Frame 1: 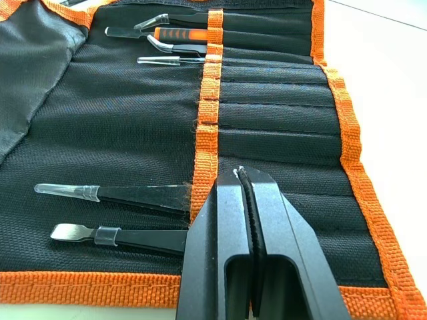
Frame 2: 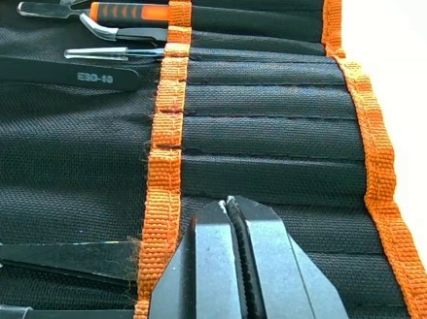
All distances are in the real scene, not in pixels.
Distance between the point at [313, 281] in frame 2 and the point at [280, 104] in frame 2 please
~84 millimeters

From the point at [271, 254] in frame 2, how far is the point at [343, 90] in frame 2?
It comes to 94 millimeters.

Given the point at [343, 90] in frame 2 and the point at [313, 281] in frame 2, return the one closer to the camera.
The point at [313, 281] in frame 2 is nearer.

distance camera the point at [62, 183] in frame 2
It's roughly 117 millimeters from the lens.

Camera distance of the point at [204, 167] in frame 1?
It's about 110 millimeters away.

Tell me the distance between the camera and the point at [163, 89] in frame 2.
The camera is 142 millimeters from the point at [163, 89] in frame 2.

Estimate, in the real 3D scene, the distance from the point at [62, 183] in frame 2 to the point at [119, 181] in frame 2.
Somewhere around 18 millimeters.

